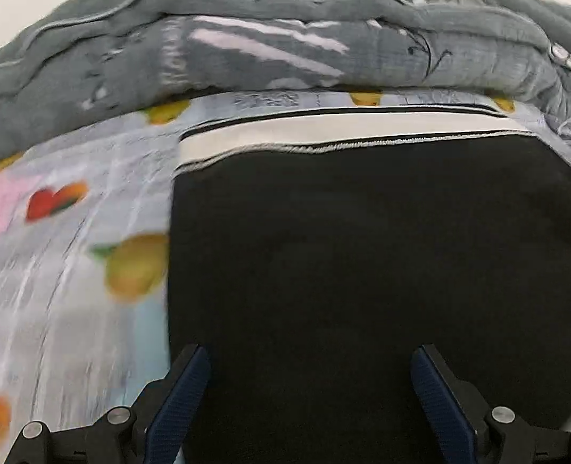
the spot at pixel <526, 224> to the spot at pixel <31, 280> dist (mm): 336
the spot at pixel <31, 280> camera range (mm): 187
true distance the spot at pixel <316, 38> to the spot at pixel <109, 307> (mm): 338
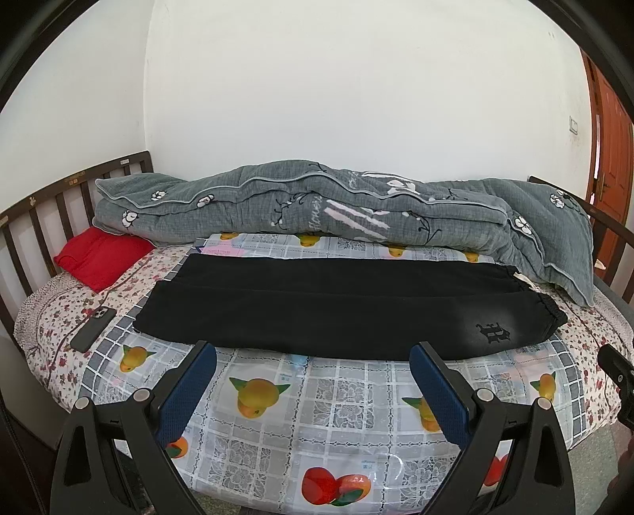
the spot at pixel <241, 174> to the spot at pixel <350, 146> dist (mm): 417
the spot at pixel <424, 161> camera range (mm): 802
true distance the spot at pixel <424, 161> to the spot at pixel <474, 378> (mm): 805
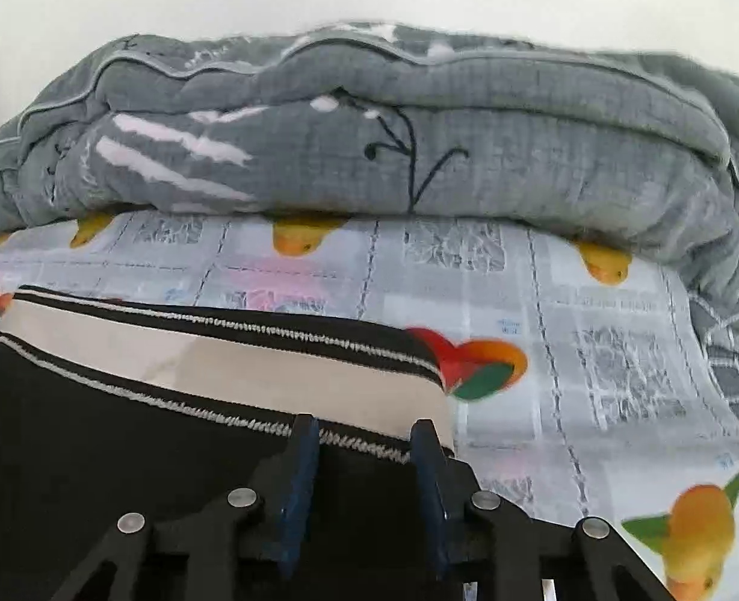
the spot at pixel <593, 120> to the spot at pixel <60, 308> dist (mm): 359
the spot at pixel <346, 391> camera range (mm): 127
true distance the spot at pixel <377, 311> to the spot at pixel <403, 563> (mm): 163
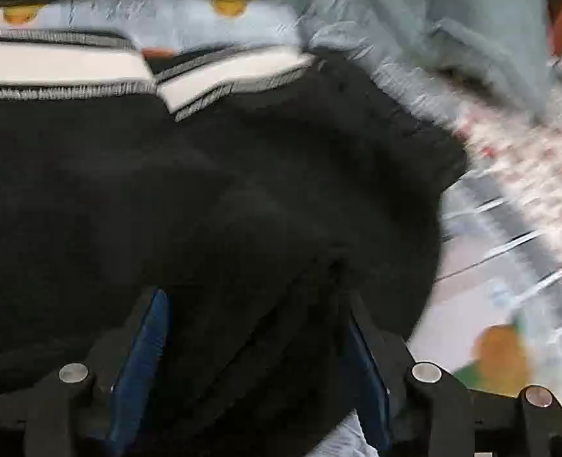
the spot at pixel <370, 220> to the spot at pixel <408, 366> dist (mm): 144
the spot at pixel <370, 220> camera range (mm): 219
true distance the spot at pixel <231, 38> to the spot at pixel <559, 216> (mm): 384
